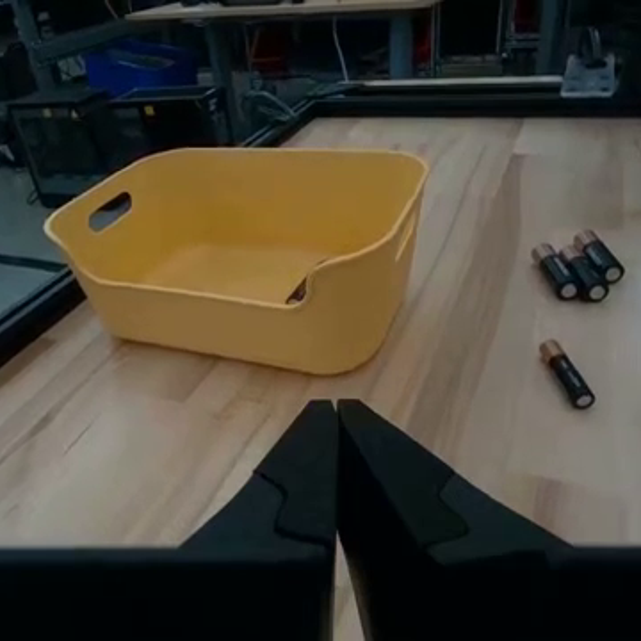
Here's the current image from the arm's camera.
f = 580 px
The approach depth from the fingertips to the yellow plastic bin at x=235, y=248 is about 32.7 centimeters.
The left-right offset of the yellow plastic bin with respect to the end effector is 4.3 centimeters left.
